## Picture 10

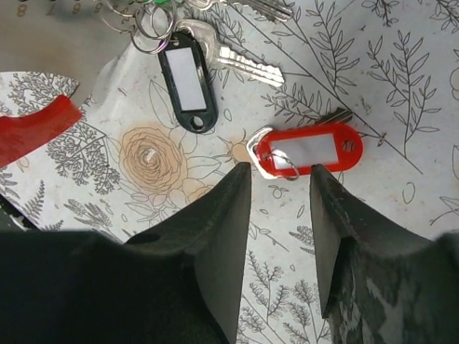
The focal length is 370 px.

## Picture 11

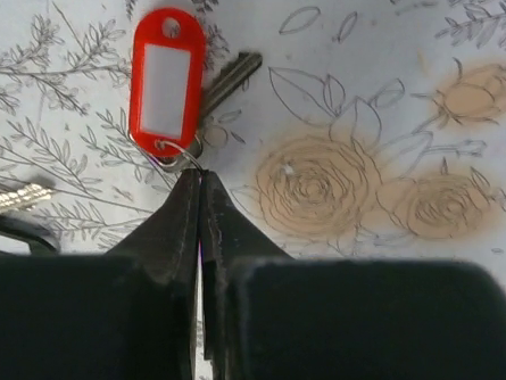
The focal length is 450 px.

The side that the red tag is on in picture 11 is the left.
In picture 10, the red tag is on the right.
